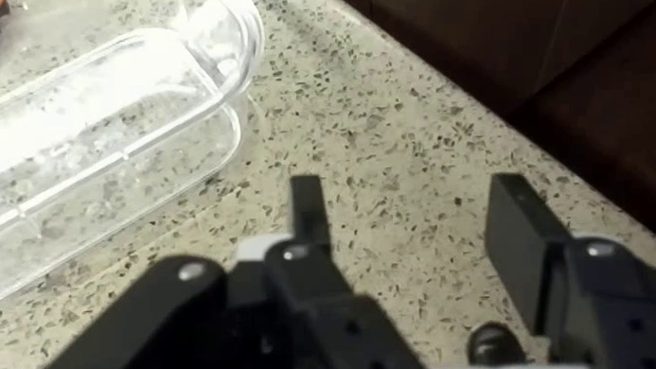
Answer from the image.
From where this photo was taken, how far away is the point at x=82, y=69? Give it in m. approximately 0.349m
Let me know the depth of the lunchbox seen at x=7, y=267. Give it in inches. approximately 11.7in
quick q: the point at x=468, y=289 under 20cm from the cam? no
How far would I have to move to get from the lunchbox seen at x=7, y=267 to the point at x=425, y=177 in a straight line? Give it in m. approximately 0.189m
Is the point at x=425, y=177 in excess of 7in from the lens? yes
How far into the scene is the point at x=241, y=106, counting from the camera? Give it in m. approximately 0.345m
